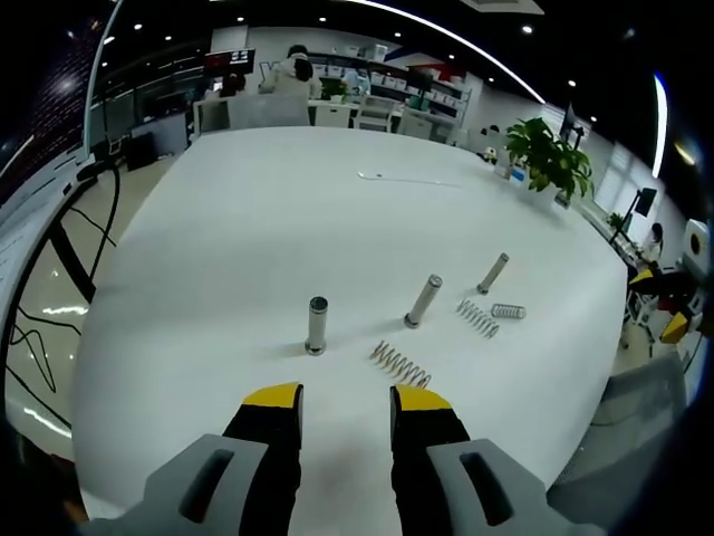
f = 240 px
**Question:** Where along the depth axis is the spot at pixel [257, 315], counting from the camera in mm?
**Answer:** 196

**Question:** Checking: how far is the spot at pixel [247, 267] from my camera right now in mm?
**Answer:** 234

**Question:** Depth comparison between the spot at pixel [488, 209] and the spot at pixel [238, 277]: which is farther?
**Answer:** spot at pixel [488, 209]

